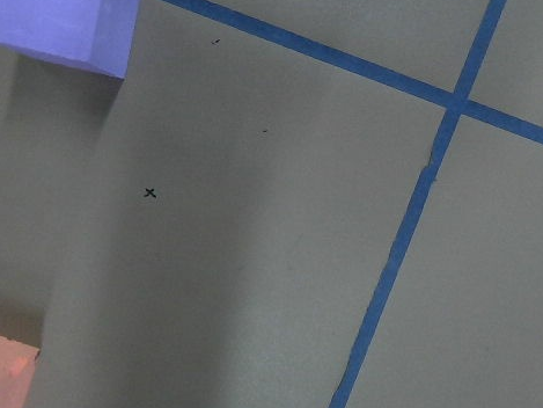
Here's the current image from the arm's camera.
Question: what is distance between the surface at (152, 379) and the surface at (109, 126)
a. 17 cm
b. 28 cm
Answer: a

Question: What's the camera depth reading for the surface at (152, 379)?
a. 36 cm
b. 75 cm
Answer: a

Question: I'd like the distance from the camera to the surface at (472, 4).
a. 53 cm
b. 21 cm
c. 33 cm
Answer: c

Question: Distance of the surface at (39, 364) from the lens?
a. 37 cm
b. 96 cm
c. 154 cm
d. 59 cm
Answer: a

